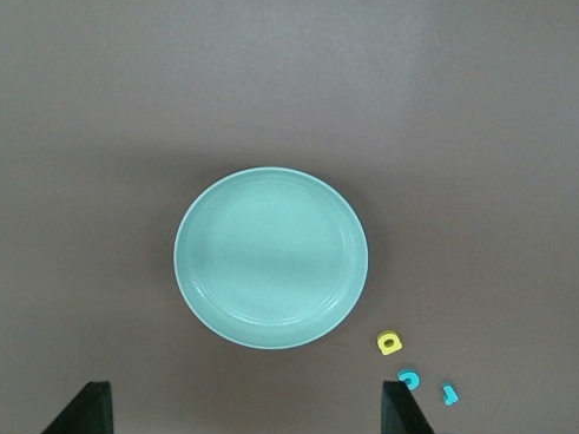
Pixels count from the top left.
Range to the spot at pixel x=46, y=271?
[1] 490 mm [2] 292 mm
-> 1
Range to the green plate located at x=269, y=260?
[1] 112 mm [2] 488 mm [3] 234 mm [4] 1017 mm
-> 2
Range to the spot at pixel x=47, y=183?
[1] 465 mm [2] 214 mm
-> 1
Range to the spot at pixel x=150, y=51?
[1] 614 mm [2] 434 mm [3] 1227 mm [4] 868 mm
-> 2
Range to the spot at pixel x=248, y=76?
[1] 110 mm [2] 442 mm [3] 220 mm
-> 2
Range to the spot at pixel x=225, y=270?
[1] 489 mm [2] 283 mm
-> 1
